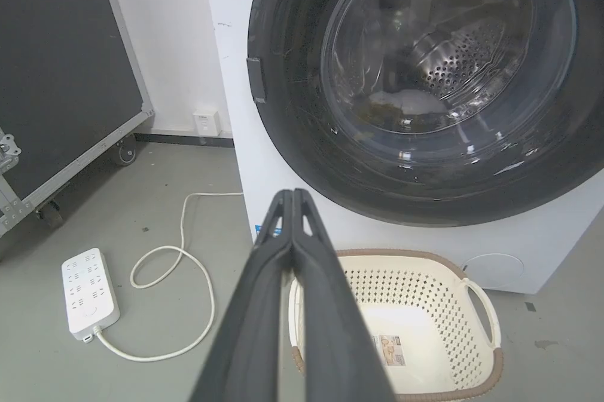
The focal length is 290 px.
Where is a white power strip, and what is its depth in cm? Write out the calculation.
Pixel: (90, 295)
Edge pixels: (66, 302), (112, 289)
Apparent size = sqrt((112 - 66)**2 + (302 - 289)**2) = 48 px
True size ~ 10.3 cm
Distance from the camera = focal length * true size / apparent size = 290 * 10.3 / 48 = 62.2 cm
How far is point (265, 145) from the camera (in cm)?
50.7
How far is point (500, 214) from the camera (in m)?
0.425
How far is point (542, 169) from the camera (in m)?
0.380
